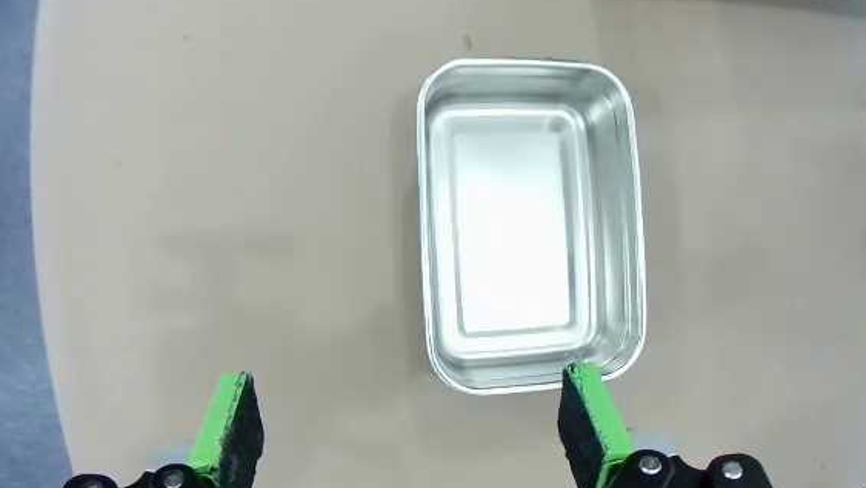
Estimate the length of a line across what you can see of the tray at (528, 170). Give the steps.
Real span ≈ 19.8 cm
Edges: (525, 61), (537, 389)
Span in the image = √((537 − 525)² + (389 − 61)²) = 328 px
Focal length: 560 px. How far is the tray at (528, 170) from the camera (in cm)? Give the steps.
Depth = focal length × real span ÷ span in the image = 560 × 19.8 ÷ 328 = 33.8 cm
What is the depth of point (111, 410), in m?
0.329
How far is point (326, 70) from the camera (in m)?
0.353
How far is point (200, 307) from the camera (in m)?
0.339
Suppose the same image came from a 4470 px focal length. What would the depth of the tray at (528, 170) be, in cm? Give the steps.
Depth = focal length × real span ÷ span in the image = 4470 × 19.8 ÷ 328 = 269.8 cm
